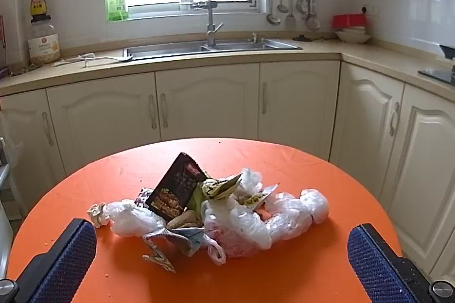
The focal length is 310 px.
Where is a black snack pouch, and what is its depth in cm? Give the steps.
Location: (168, 199)
Endpoints: (163, 178), (190, 197)
Span in pixels = sqrt((190 - 163)^2 + (197 - 178)^2) = 33 px
Actual span: about 4.8 cm
Distance from the camera = focal length * actual span / span in pixels = 310 * 4.8 / 33 = 45.1 cm
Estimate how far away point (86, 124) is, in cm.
110.6
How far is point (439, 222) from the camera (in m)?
0.89
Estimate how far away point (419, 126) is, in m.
0.95
